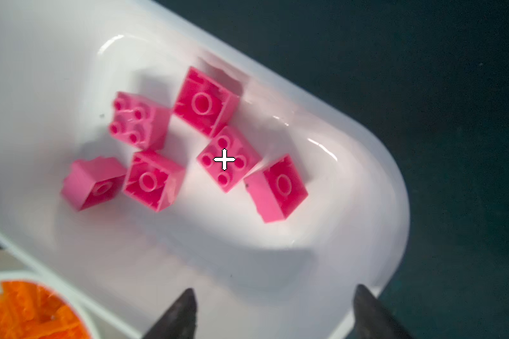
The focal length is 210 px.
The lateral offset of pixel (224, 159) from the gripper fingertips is 0.028 m to the left.
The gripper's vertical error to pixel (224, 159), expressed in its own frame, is 0.034 m up.
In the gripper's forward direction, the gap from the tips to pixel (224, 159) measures 0.070 m.
